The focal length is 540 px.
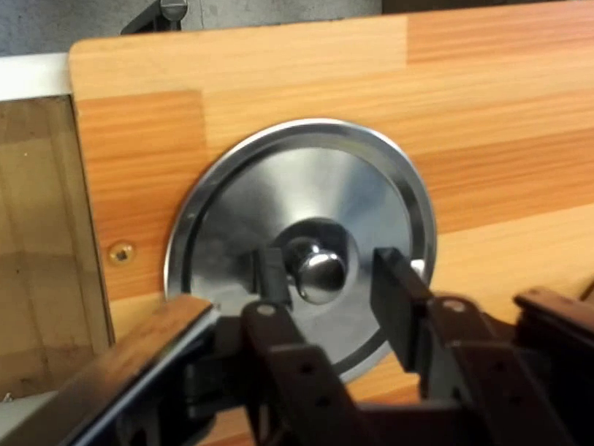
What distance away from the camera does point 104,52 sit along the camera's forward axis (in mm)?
149

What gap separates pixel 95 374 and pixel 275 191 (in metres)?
0.092

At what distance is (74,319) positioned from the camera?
256mm

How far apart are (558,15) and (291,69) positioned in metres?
0.105

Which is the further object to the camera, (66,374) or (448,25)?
(66,374)

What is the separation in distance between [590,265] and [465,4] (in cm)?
44.1

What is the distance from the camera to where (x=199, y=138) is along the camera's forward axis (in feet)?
0.550

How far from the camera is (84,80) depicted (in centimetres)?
14.9

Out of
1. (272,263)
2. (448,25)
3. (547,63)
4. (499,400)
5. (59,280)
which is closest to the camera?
(499,400)

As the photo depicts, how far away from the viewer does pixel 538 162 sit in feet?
0.738

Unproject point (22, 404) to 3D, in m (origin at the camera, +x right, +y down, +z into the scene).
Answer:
(-0.137, 0.090, 0.254)

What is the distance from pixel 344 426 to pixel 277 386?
0.017 m

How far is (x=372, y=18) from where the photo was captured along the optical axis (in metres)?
0.178

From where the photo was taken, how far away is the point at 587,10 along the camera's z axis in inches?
8.25

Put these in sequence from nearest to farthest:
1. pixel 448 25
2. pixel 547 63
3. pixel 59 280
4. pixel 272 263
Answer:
pixel 272 263 < pixel 448 25 < pixel 547 63 < pixel 59 280

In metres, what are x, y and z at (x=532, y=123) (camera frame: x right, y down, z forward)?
(0.090, -0.038, 0.218)

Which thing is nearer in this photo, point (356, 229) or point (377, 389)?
point (377, 389)

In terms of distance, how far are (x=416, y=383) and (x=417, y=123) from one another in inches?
4.48

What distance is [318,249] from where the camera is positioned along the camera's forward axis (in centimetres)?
16.8

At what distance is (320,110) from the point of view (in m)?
0.182

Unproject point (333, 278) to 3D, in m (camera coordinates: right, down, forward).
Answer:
(0.010, 0.015, 0.149)

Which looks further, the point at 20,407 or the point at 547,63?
the point at 20,407

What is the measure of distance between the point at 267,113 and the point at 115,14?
532mm
